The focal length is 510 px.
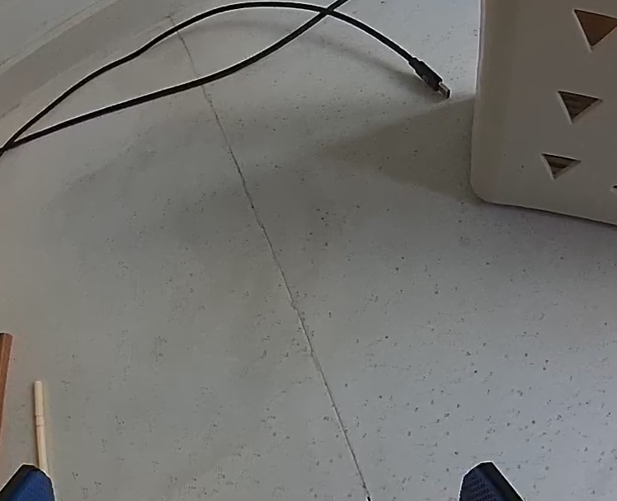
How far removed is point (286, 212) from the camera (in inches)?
10.16

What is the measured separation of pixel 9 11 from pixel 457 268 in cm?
35.9

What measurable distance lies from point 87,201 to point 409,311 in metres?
0.205

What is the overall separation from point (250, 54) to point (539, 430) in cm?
27.8

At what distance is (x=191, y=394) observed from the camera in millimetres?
224

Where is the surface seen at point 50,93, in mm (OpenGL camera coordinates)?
(-202, 135, -360)

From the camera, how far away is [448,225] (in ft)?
0.773

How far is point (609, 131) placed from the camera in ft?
0.537

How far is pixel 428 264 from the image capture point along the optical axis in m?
0.229

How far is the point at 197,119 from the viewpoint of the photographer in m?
0.304

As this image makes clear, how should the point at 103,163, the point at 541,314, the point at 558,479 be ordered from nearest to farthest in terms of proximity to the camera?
the point at 558,479
the point at 541,314
the point at 103,163

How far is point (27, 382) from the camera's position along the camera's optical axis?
0.247 m

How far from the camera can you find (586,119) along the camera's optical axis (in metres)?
0.164

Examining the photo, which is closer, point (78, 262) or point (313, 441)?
point (313, 441)

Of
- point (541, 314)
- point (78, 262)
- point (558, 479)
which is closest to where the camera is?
point (558, 479)

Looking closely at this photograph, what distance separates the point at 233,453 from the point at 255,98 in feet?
0.673

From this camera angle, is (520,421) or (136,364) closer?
(520,421)

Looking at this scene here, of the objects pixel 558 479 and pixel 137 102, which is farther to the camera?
pixel 137 102

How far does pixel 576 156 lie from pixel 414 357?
0.109m

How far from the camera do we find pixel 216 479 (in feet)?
0.666

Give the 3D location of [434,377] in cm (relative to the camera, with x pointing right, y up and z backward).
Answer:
(5.4, -5.2, -20.5)

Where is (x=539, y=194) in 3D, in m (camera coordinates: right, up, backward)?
(0.104, 0.028, -0.212)

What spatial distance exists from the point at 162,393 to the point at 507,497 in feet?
0.585
